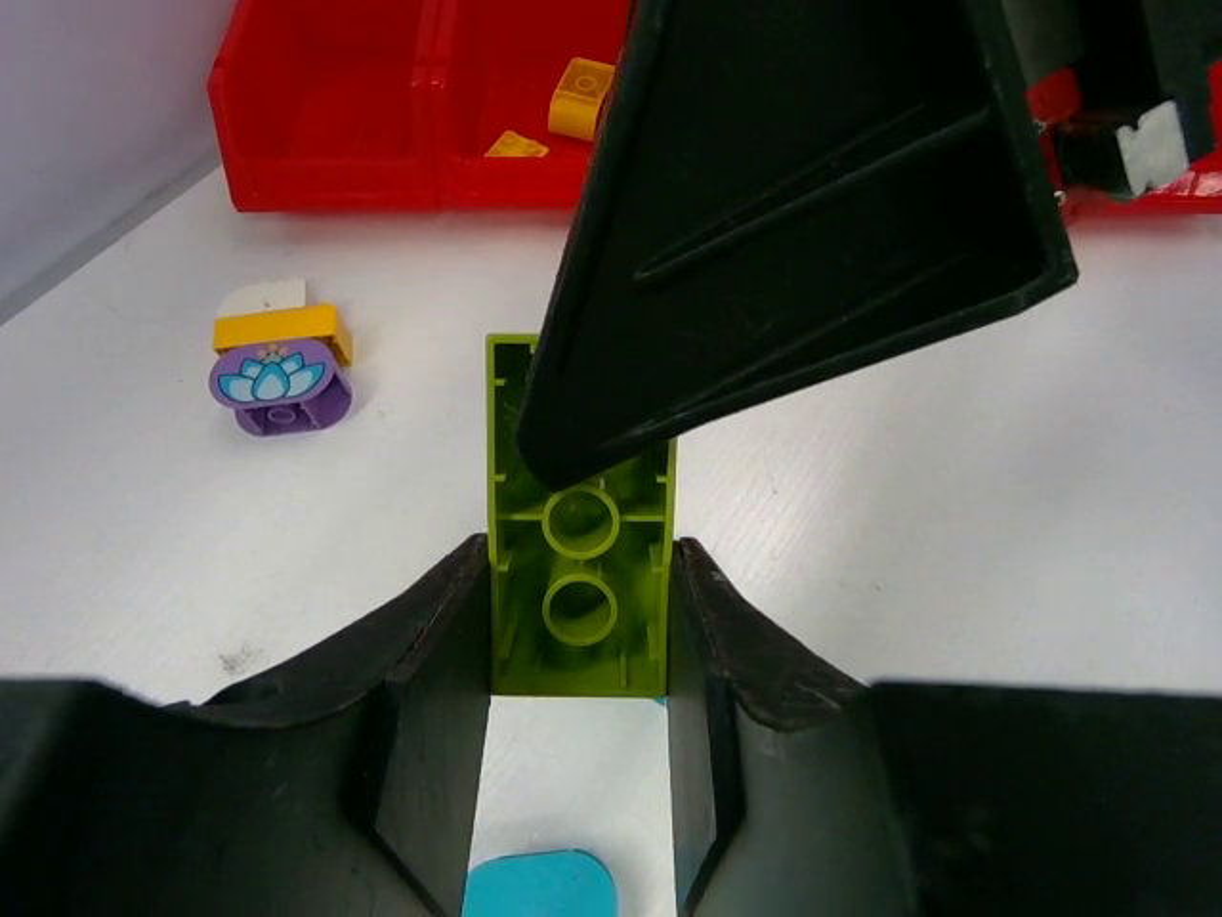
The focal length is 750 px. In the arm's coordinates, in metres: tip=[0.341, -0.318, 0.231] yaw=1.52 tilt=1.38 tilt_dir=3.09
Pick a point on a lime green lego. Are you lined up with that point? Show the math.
Lime green lego: pixel (579, 554)
Spot straight below the gripper: (576, 554)
Gap right in the picture ~ 0.001 m
Gap up in the picture ~ -0.011 m
Picture right, in the arm's axes = (cos(yaw), sin(yaw)) = (cos(1.52), sin(1.52)) = (0.051, 0.999)
Picture up, in the arm's axes = (-sin(yaw), cos(yaw)) = (-0.999, 0.051)
Move = gap right * picture right + gap up * picture up = 0.001 * (0.051, 0.999) + (-0.011) * (-0.999, 0.051) = (0.011, 0.000) m
Goal = tip + move = (0.341, -0.318) + (0.011, 0.000) = (0.352, -0.318) m
Length of the move = sqrt(0.011**2 + 0.000**2) = 0.011 m
Lined up (within 0.02 m)? 0.011 < 0.02, so yes
